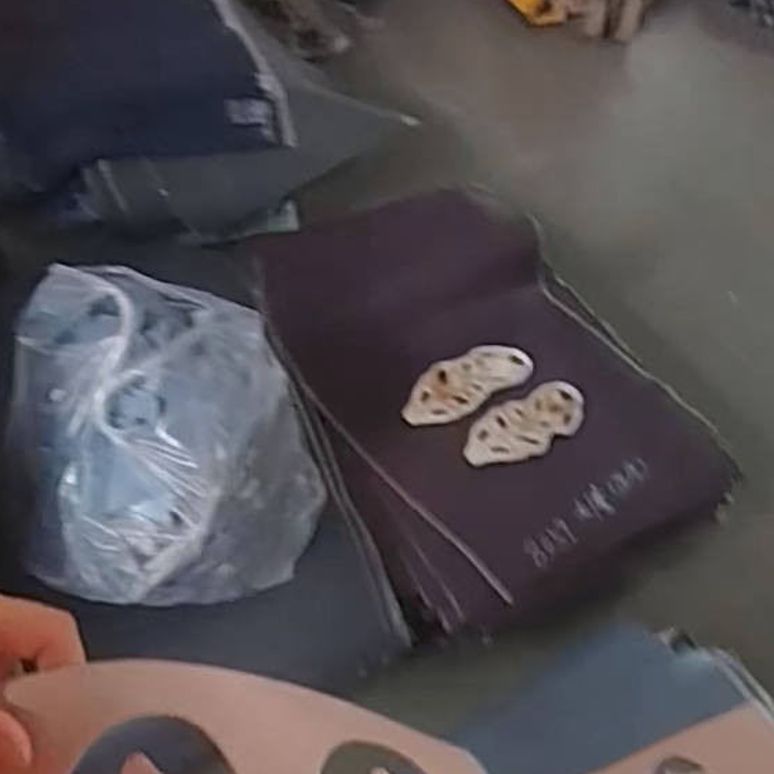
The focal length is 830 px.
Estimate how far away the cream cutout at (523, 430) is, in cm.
144.9
